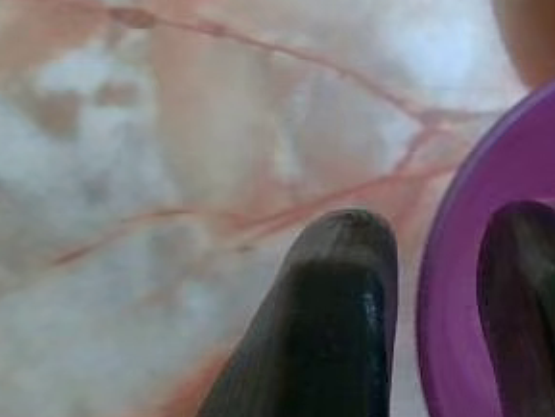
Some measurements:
Measure point 173,41 to point 104,91, straight line. Give it in mm. Return JSON. -> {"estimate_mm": 21}
Distance of point 173,41 from camera < 100 millimeters? Return JSON. -> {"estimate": false}
From where this photo was taken, how far away is point 321,141? Give it in mm. Return JSON. -> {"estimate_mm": 182}
